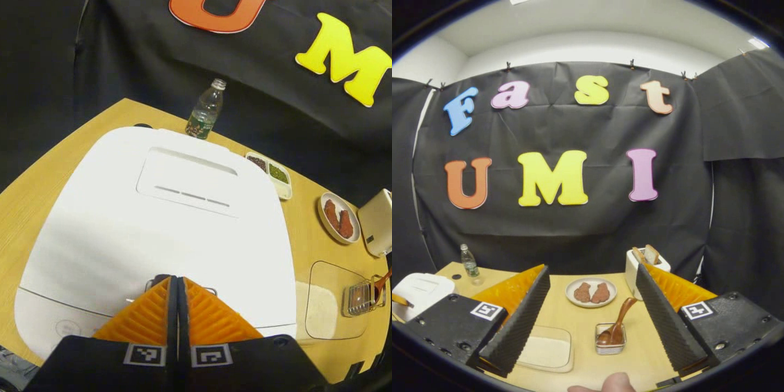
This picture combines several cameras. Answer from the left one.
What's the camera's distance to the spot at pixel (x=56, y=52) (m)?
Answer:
0.45
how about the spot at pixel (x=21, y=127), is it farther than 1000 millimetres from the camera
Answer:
no
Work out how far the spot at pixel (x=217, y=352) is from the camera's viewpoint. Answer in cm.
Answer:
6
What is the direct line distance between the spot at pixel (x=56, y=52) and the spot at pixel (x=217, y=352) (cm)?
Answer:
83
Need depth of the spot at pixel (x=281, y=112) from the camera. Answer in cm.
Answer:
64
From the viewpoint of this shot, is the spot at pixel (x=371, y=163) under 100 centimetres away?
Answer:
yes
